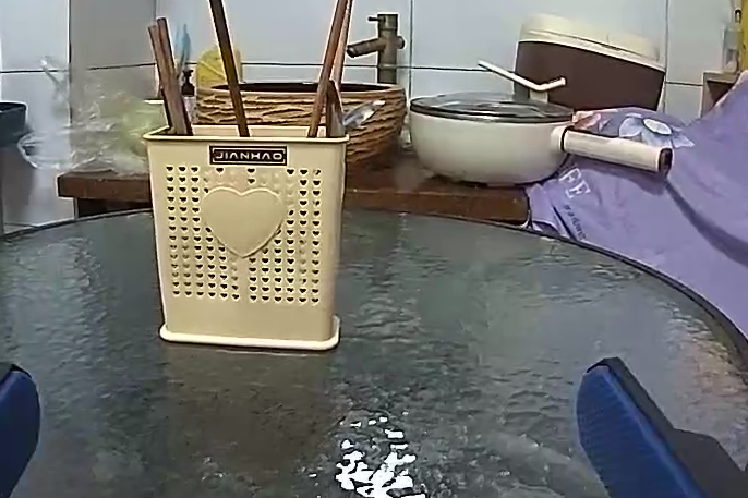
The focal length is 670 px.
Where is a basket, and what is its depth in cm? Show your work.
Position in the image: (249, 210)
Edge pixels: (156, 237), (339, 237)
Size in pixels = 339 - 156 = 183 px
Real size: about 13.2 cm
Depth = focal length * real size / size in pixels = 670 * 13.2 / 183 = 48.3 cm
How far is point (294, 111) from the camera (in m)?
1.075
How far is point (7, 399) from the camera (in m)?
0.103
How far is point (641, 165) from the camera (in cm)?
91.3
